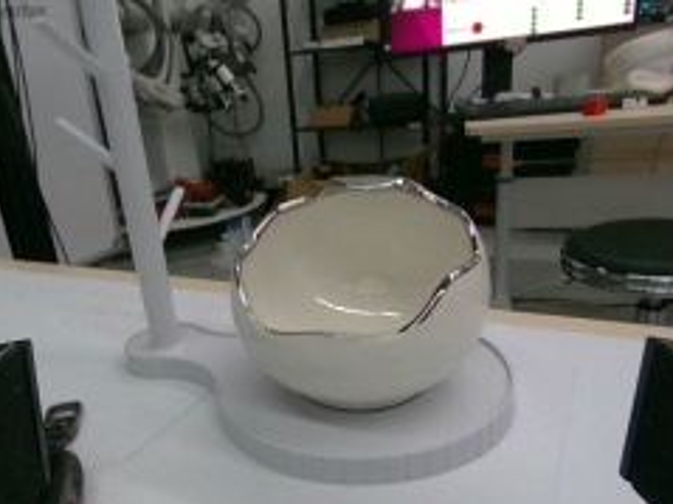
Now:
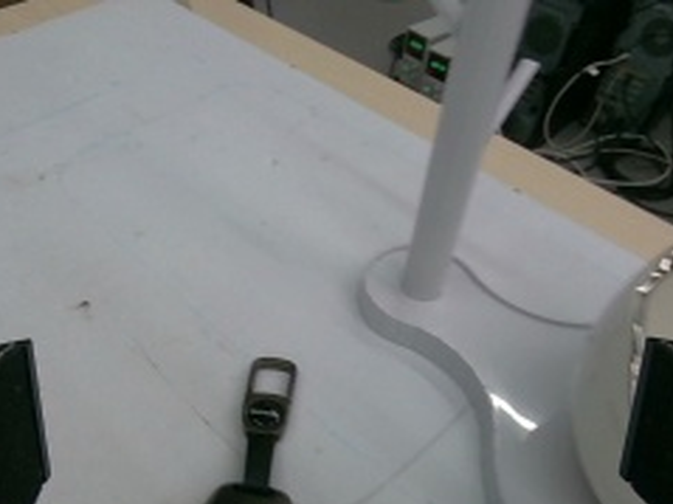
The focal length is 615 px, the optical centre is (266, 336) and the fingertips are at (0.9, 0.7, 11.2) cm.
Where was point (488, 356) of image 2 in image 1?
[212, 359]
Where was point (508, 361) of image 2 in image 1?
[226, 360]
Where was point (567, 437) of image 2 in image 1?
[261, 371]
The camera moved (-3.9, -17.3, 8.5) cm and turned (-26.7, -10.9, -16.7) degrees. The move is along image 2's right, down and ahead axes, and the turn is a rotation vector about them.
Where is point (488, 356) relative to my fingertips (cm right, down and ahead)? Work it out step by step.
Same point in image 1: (212, 359)
Lens distortion: small
Without the rotation = (212, 359) rotated by (26.7, 10.9, 16.7) degrees = (371, 58)
Parallax in y = 58 − 356 = -298 px
Pixels from centre = 58 − 336 = -278 px
Depth = (focal length × move down − pixels from centre × move ahead) ÷ parallax = (615 × (-17.3) − (-278) × 8.5) ÷ (-298) = (-10639.5 − (-2363)) ÷ (-298) = -8276.5 ÷ (-298) = 27.8 cm
Right of the camera = (x − centre x) × depth ÷ focal length = (488 − 266) × 27.8 ÷ 615 = 10.0 cm
Down from the camera = (y − centre y) × depth ÷ focal length = (356 − 336) × 27.8 ÷ 615 = 0.9 cm
From the fingertips = (right, down, depth) − fingertips = (10.0, 0.9, 27.8) − (0.9, 0.7, 11.2) = (9.1, 0.2, 16.6) cm
Between the fingers? no
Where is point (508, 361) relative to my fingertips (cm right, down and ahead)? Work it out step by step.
Same point in image 1: (226, 360)
Lens distortion: small
Without the rotation = (226, 360) rotated by (26.7, 10.9, 16.7) degrees = (386, 63)
Parallax in y = 63 − 361 = -298 px
Pixels from centre = 63 − 336 = -273 px
Depth = (focal length × move down − pixels from centre × move ahead) ÷ parallax = (615 × (-17.3) − (-273) × 8.5) ÷ (-298) = (-10639.5 − (-2320.5)) ÷ (-298) = -8319 ÷ (-298) = 27.9 cm
Right of the camera = (x − centre x) × depth ÷ focal length = (508 − 266) × 27.9 ÷ 615 = 11.0 cm
Down from the camera = (y − centre y) × depth ÷ focal length = (361 − 336) × 27.9 ÷ 615 = 1.1 cm
From the fingertips = (right, down, depth) − fingertips = (11.0, 1.1, 27.9) − (0.9, 0.7, 11.2) = (10.1, 0.4, 16.7) cm
Between the fingers? no
